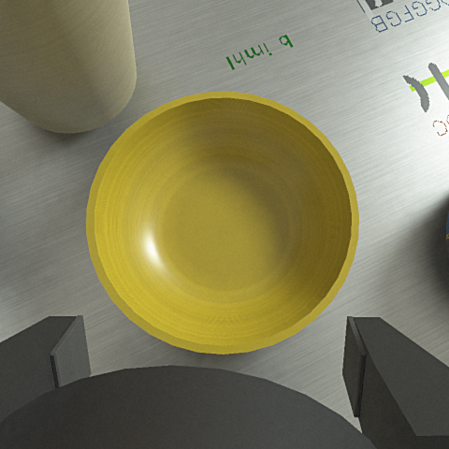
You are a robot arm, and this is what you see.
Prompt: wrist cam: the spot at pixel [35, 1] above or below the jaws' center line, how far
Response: 3.2 in up

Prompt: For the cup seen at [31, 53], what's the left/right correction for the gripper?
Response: 2.3 in to the left

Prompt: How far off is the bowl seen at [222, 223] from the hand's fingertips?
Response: 3.5 in

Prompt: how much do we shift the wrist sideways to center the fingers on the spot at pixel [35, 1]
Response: 1.9 in to the left

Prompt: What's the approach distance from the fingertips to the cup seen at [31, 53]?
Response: 2.0 in

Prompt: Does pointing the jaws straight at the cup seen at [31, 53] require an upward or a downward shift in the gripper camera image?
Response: up

